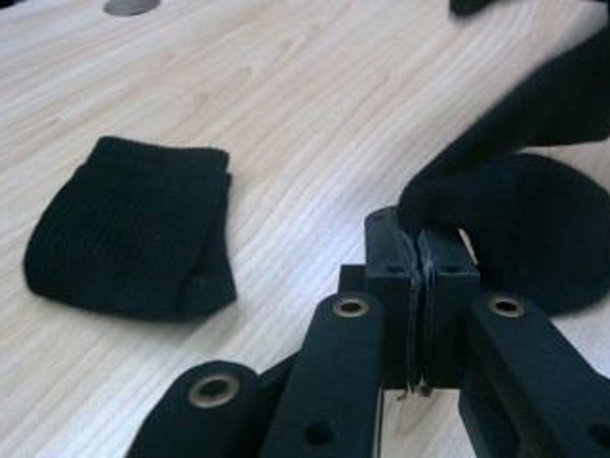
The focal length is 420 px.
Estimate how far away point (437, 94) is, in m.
0.294
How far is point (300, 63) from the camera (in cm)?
31.9
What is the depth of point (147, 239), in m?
0.191
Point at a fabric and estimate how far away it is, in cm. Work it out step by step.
Location: (126, 258)
Endpoints: (41, 218), (223, 239)
Apparent size = √((223 − 41)² + (239 − 218)²) = 183 px
Physical size ≈ 8.0 cm
Depth = focal length × physical size ÷ apparent size = 420 × 8.0 ÷ 183 = 18.4 cm
